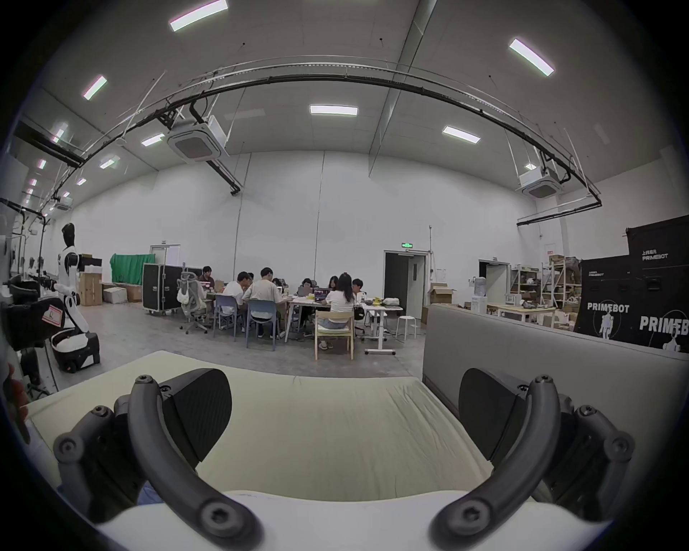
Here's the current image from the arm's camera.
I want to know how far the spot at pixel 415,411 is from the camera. 83.0 cm
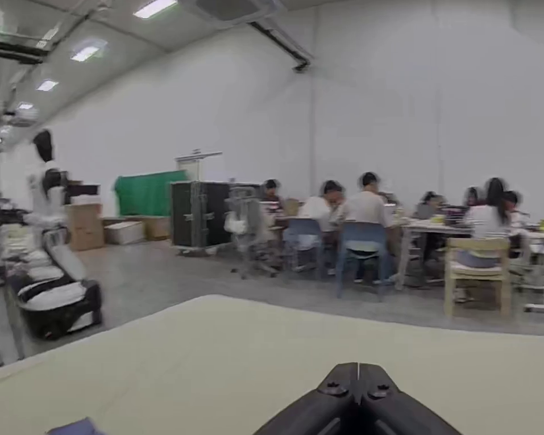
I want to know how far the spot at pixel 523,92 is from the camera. 431.3 cm
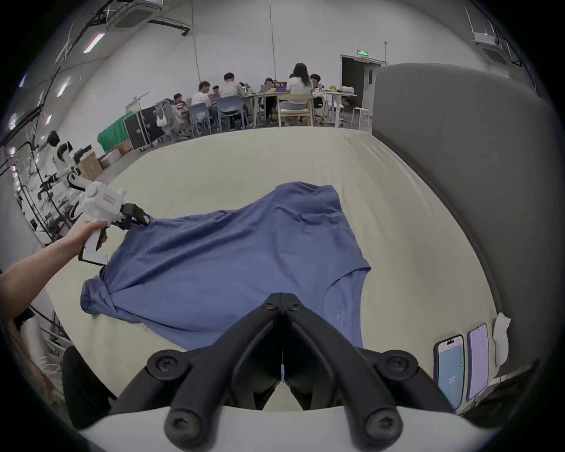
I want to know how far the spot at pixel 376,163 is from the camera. 60.7 cm
